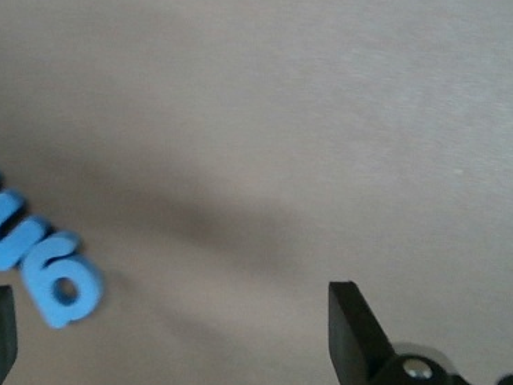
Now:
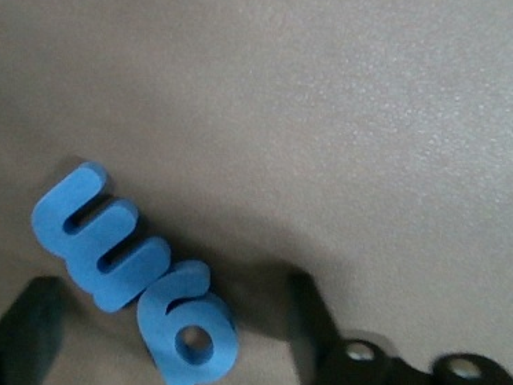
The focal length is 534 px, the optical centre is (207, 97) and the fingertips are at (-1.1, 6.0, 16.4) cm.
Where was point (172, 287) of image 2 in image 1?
[47, 250]
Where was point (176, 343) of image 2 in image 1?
[51, 291]
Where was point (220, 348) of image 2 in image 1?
[86, 292]
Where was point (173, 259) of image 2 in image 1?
[48, 228]
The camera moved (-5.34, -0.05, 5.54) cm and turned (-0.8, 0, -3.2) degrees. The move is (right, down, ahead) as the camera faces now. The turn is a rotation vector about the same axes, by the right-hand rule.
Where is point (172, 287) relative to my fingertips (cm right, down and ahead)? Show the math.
Same point in image 1: (47, 250)
Lens distortion: small
Corrected for the turn = (47, 250) rotated by (0.8, 0, 3.2) degrees = (40, 233)
Parallax in x = 40 - 172 = -132 px
Pixels from centre = 40 - 207 = -167 px
Depth = (focal length · move right - pixels from centre · move ahead) / parallax = (534 · (-5.34) - (-167) · 5.54) / (-132) = (-2851.56 - (-925.18)) / (-132) = -1926.38 / (-132) = 14.6 cm
Right of the camera = (x - centre x) · depth / focal length = (172 - 207) · 14.6 / 534 = -1.0 cm
Down from the camera = (y - centre y) · depth / focal length = (287 - 97) · 14.6 / 534 = 5.2 cm
Offset = (right, down, depth) - fingertips = (-1.0, 5.2, 14.6) - (-1.1, 6.0, 16.4) = (0.1, -0.8, -1.8) cm
Between the fingers? yes
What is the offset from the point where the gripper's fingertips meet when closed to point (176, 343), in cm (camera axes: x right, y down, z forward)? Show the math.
Same point in image 1: (51, 291)
Lens distortion: small
Corrected for the turn = (51, 291) rotated by (0.8, 0, 3.2) degrees = (41, 274)
Parallax in x = 41 - 176 = -135 px
Pixels from centre = 41 - 207 = -166 px
Depth = (focal length · move right - pixels from centre · move ahead) / parallax = (534 · (-5.34) - (-166) · 5.54) / (-135) = (-2851.56 - (-919.64)) / (-135) = -1931.92 / (-135) = 14.3 cm
Right of the camera = (x - centre x) · depth / focal length = (176 - 207) · 14.3 / 534 = -0.8 cm
Down from the camera = (y - centre y) · depth / focal length = (343 - 97) · 14.3 / 534 = 6.6 cm
Offset = (right, down, depth) - fingertips = (-0.8, 6.6, 14.3) - (-1.1, 6.0, 16.4) = (0.3, 0.6, -2.1) cm
Between the fingers? yes
